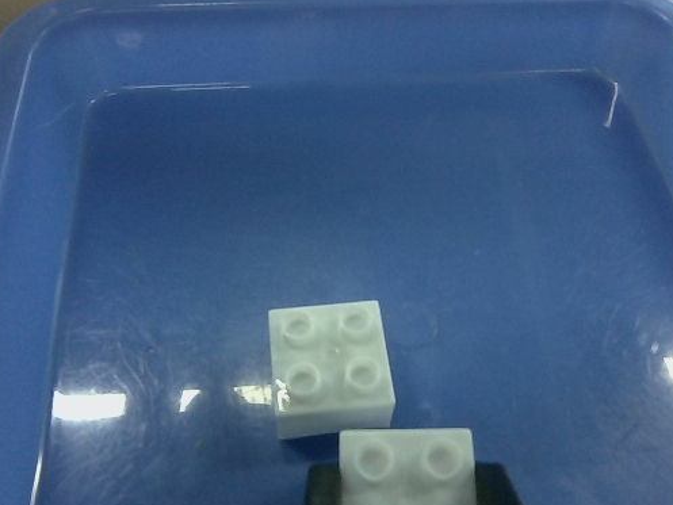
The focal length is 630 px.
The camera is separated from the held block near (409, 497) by 0.144 meters.
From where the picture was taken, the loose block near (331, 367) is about 0.171 meters away.
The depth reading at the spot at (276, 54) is 0.254 meters.
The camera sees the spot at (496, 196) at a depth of 0.231 meters.
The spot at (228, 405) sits 0.184 meters from the camera.
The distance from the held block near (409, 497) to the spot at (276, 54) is 0.179 meters.
